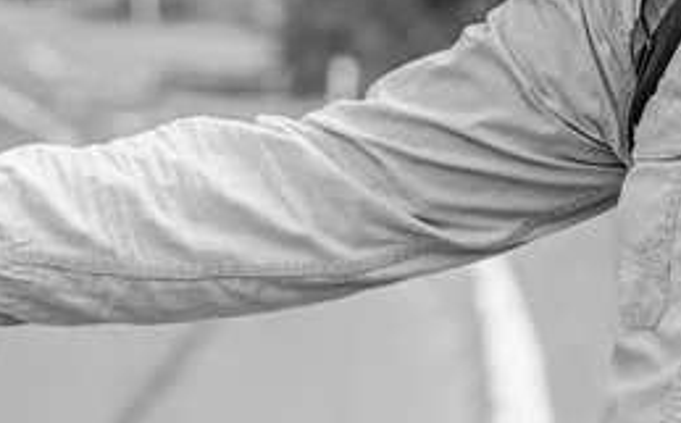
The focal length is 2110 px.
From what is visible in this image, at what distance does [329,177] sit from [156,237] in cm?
18

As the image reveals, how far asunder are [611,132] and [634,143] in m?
0.14

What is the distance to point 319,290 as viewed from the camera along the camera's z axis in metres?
2.19

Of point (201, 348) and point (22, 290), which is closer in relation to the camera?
point (22, 290)

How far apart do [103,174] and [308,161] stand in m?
0.21

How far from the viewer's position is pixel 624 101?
204 cm

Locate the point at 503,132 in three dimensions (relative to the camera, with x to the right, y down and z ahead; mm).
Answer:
(162, -78, 2097)

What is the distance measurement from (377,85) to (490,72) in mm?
154

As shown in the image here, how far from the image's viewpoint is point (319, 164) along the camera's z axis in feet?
6.91

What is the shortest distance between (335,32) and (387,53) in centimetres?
133

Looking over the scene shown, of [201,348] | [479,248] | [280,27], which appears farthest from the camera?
[280,27]

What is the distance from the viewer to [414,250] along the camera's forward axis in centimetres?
216

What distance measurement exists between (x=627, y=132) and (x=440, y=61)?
208 mm

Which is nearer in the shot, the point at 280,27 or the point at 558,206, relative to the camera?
the point at 558,206

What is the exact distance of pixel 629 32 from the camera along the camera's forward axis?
6.52 feet

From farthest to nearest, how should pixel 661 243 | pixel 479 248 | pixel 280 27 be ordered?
pixel 280 27, pixel 479 248, pixel 661 243

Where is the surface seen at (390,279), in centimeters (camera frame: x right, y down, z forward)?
(5, 7, 217)

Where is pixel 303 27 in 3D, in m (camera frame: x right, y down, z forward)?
(-0.59, -2.97, 33.92)

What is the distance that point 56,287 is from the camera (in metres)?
2.10

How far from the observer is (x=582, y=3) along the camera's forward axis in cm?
205

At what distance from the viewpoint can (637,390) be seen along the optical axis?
184 centimetres

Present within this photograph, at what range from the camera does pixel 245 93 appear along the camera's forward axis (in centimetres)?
3330
